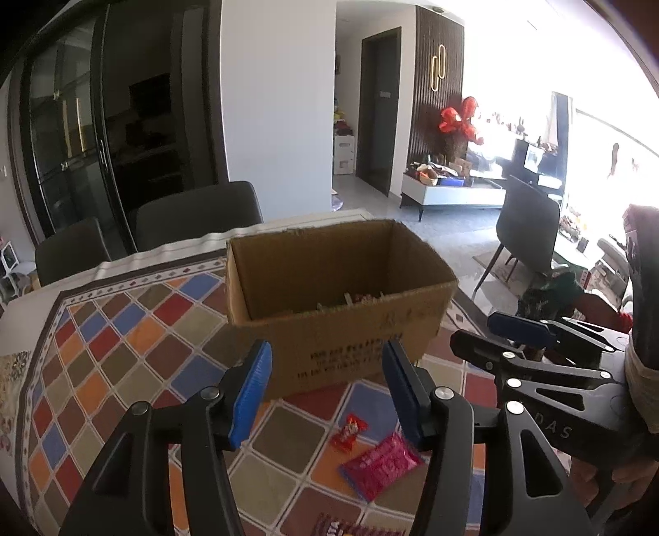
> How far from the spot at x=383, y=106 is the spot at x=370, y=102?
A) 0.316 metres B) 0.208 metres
A
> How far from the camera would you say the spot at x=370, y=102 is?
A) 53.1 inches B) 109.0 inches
B
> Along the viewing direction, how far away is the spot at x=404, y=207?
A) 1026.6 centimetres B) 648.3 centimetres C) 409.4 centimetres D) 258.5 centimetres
D
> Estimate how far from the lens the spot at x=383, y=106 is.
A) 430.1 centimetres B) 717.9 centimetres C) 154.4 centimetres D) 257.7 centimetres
D
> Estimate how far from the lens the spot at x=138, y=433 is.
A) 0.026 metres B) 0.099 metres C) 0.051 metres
C
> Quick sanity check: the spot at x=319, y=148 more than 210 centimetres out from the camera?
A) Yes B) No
B
